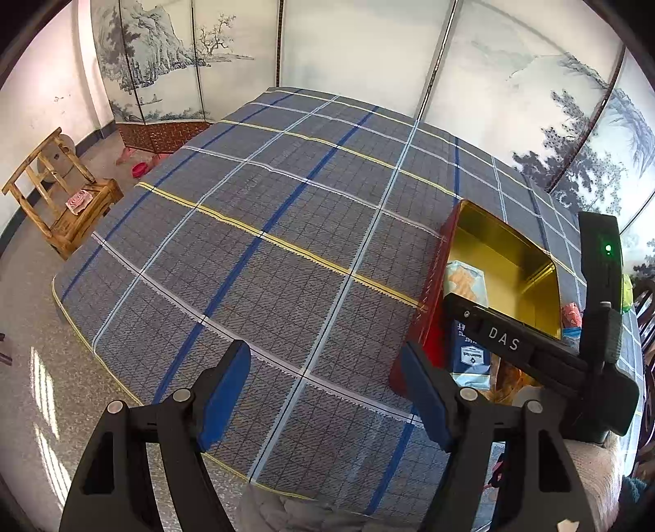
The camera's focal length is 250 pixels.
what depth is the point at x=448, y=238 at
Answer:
The z-distance from the camera to the point at x=448, y=238 is 0.232 metres.
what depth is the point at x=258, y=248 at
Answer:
The z-distance from the camera to the point at x=258, y=248 is 0.256 metres.
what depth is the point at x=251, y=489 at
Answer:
The z-distance from the camera to the point at x=251, y=489 is 0.142 metres.
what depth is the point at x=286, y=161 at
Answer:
The z-distance from the camera to the point at x=286, y=161 is 0.339 metres.
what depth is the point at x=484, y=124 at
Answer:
The z-distance from the camera to the point at x=484, y=124 is 0.530 metres.
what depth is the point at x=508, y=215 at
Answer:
The z-distance from the camera to the point at x=508, y=215 is 0.353 metres.
